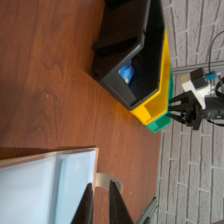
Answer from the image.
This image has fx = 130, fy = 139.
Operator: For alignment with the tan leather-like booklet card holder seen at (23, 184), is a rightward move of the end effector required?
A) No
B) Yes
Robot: A)
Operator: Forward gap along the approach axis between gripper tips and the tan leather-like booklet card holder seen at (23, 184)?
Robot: 1.6 centimetres
